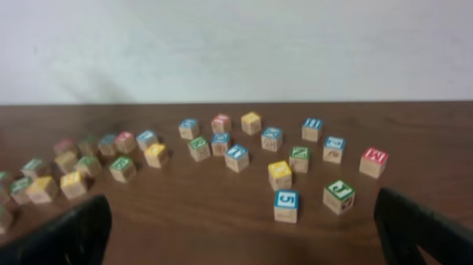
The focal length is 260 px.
Input: tcp to the block located at x=339, y=192 along the approach axis, how far
Options: 21.2cm | 91.2cm | 44.0cm | 10.2cm
Output: 21.2cm
Input: The blue-lettered cube located at x=236, y=155: nearer than 24cm to the end effector's fingertips?
Options: No | Yes
Output: No
Input: How far off are the gripper fingertips from the yellow cube located at x=280, y=172?
Options: 67.3cm | 31.5cm
Output: 31.5cm
